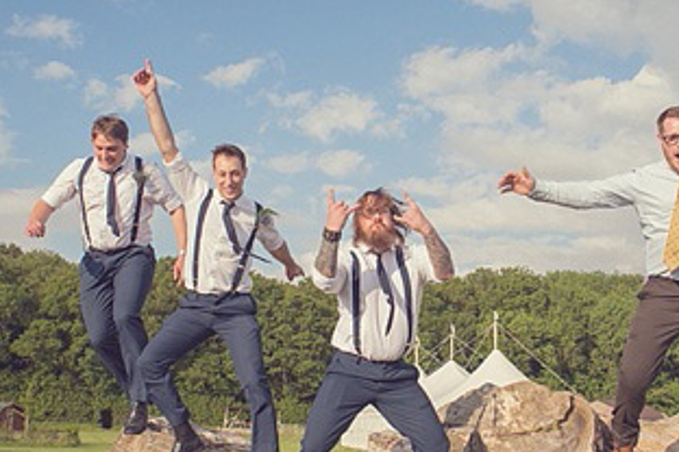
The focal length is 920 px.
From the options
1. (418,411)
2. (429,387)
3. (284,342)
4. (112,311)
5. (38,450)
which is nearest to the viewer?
(418,411)

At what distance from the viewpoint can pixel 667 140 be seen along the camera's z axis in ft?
21.9

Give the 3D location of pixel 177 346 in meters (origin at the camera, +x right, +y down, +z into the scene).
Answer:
(-1.26, 0.96, 7.46)

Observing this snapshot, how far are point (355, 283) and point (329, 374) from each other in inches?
26.5

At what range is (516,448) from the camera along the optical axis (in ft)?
23.9

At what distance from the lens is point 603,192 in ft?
22.2

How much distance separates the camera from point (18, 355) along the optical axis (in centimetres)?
7105

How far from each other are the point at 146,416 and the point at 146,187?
1.94 metres

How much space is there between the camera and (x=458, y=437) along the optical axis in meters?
7.64

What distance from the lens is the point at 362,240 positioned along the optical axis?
674 cm

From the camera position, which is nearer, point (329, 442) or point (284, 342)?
point (329, 442)

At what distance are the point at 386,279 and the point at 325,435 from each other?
3.88 feet

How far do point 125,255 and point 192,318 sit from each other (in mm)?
945

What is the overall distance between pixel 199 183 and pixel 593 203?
324 centimetres

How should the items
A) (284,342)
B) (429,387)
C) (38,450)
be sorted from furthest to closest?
(284,342) → (38,450) → (429,387)

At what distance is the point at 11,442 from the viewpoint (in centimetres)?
4971

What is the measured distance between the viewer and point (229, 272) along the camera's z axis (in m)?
7.53

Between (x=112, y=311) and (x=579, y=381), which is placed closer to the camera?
(x=112, y=311)

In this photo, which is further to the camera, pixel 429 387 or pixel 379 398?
pixel 429 387

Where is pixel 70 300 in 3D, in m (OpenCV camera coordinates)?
(-19.73, 5.60, 70.91)

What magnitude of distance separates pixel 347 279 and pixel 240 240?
1.30 m

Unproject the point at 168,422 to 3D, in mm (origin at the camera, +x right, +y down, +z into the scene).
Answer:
(-1386, 1621, 7756)

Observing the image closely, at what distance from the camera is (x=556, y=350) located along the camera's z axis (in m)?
71.0
